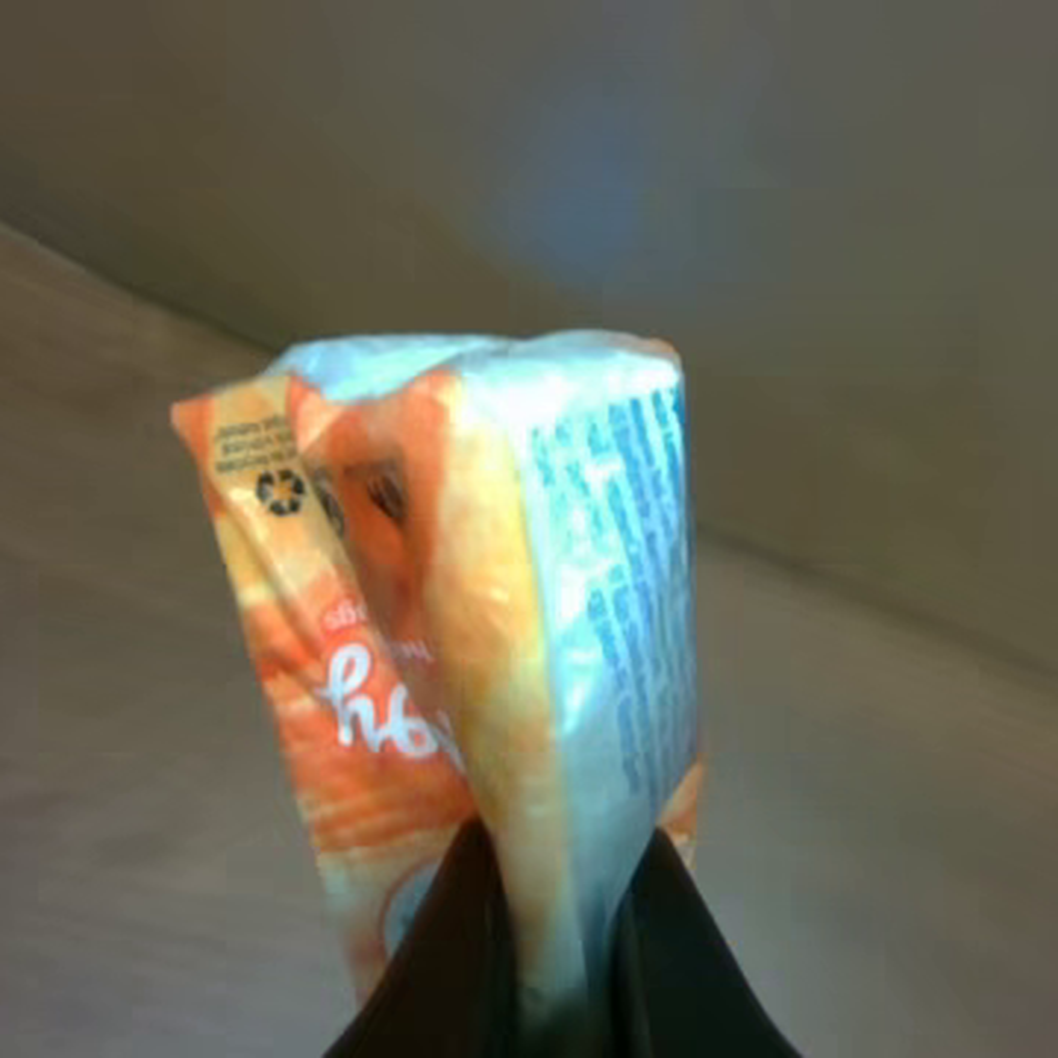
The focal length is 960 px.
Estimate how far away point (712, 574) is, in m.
0.503
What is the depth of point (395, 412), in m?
0.072
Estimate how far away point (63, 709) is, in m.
0.408
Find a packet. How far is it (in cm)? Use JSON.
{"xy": [442, 474], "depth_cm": 6.8}
